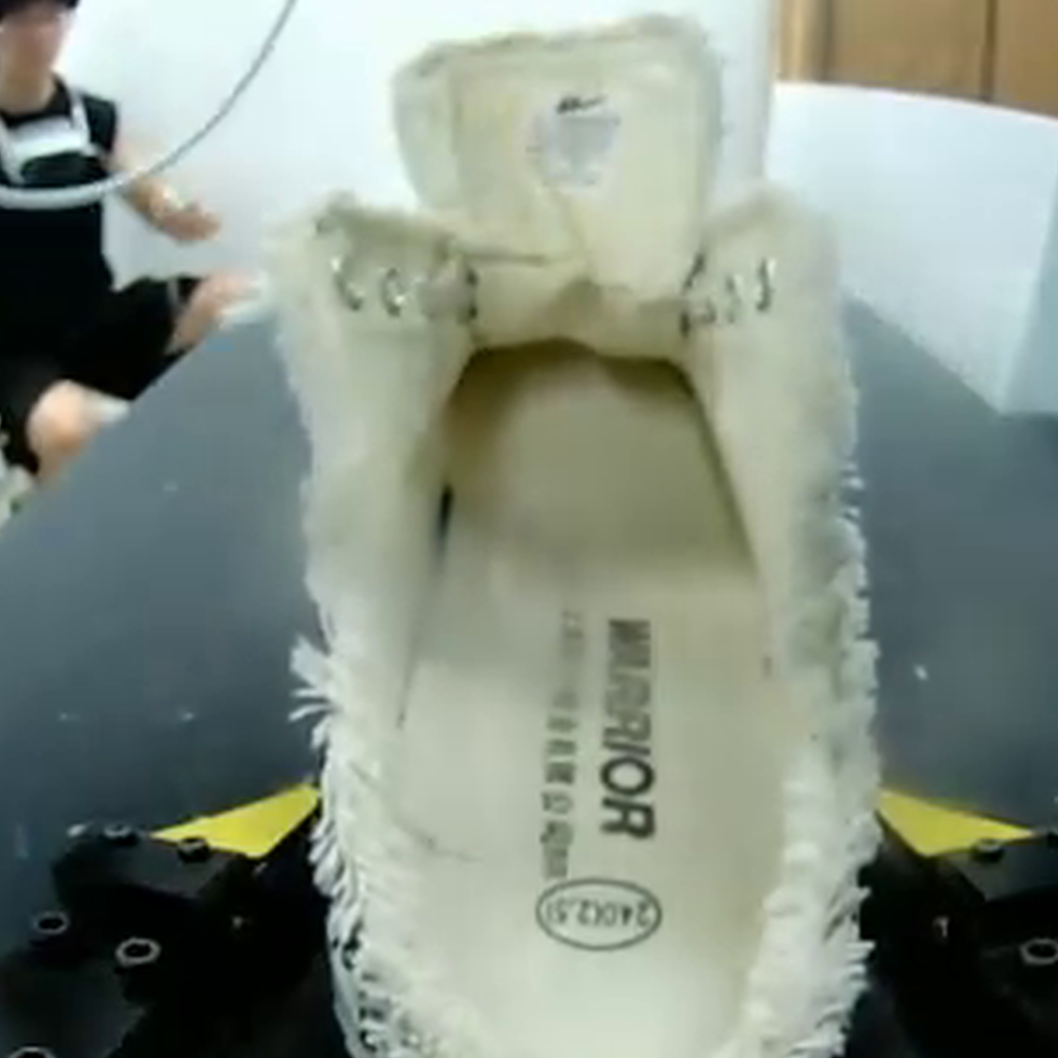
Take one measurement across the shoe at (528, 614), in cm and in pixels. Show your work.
True size ≈ 7.1 cm
Edges: (318, 631), (863, 588)
Size in the image = √((863 − 318)² + (631 − 588)²) = 547 px
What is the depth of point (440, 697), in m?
0.124
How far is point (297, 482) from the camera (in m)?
0.227
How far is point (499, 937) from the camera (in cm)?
8.8
